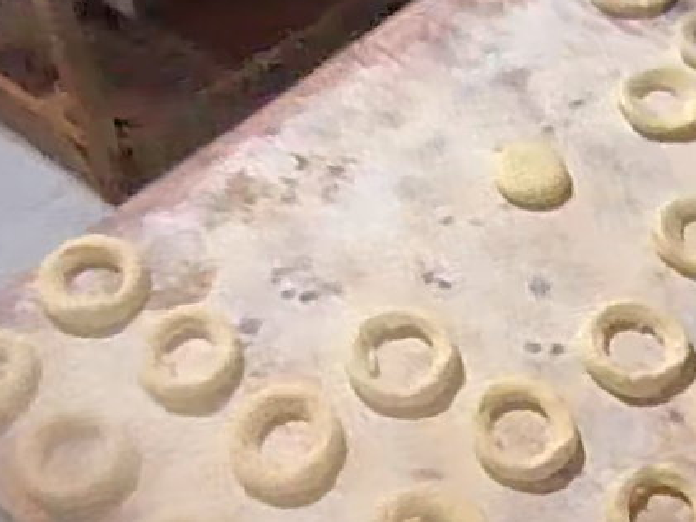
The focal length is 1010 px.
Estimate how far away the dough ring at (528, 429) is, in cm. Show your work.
Edges: (528, 380), (528, 492)
Real size ≈ 6.1 cm
Size in pixels = 492 - 380 = 112 px
Depth = focal length · real size / size in pixels = 1010 · 6.1 / 112 = 55.0 cm
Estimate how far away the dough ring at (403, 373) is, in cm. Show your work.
Edges: (347, 365), (463, 366)
Real size ≈ 6.6 cm
Size in pixels = √((463 - 347)² + (366 - 365)²) = 116 px
Depth = focal length · real size / size in pixels = 1010 · 6.6 / 116 = 57.5 cm
